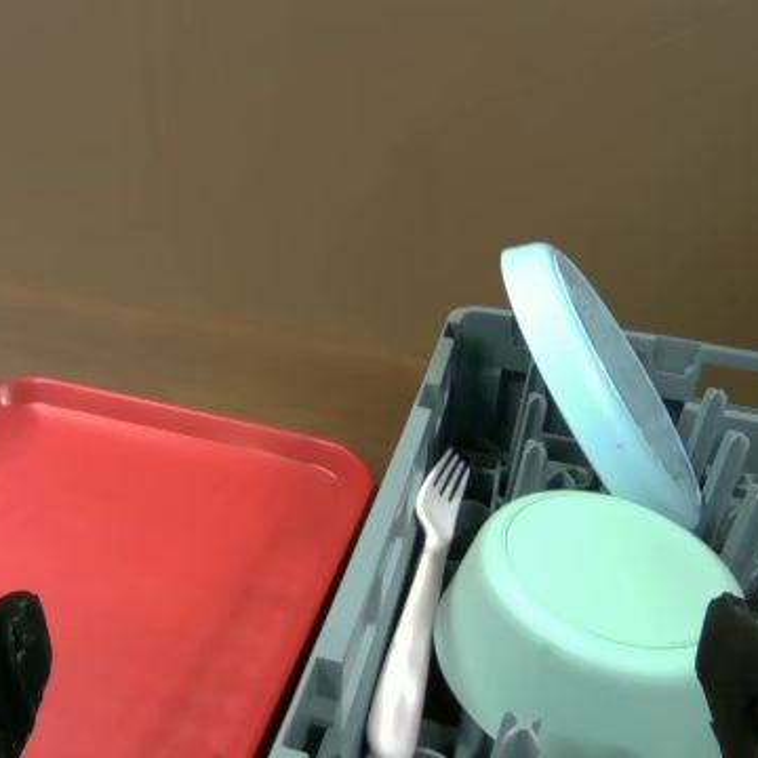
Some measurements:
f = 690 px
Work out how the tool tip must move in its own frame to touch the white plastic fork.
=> 0.8 centimeters to the right / 13.7 centimeters down / 10.3 centimeters forward
